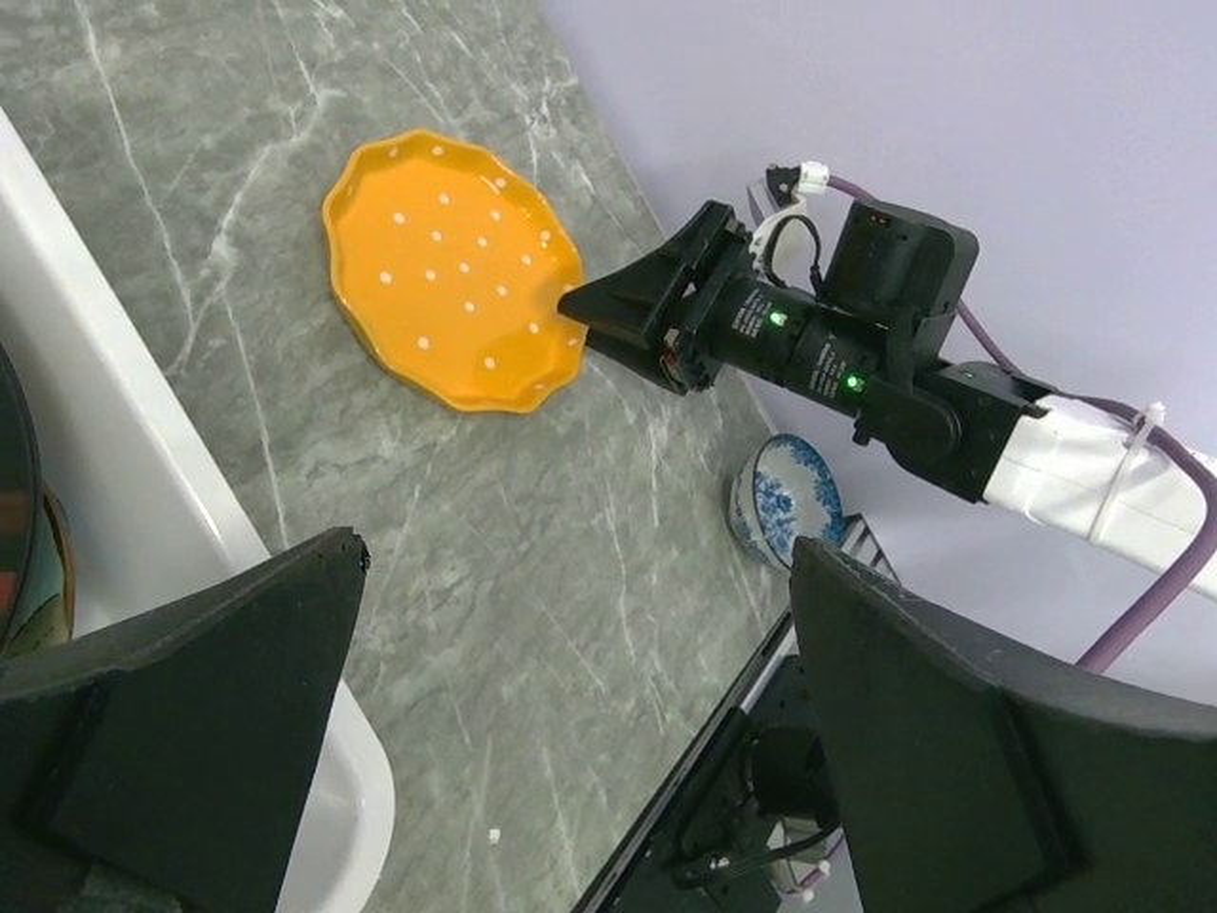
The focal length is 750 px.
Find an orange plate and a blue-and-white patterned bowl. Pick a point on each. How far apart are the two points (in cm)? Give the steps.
Orange plate: pixel (453, 261), depth ≈ 49.7 cm
Blue-and-white patterned bowl: pixel (784, 493), depth ≈ 64.7 cm
Gap across the image ≈ 30.3 cm
Depth gap = 64.7 - 49.7 = 15.0 cm
Total distance = sqrt(gap across the image^2 + depth gap^2) = sqrt(30.3^2 + 15.0^2) = 33.8 cm
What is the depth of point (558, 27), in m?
0.647
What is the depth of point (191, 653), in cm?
8.8
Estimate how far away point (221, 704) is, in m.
0.095
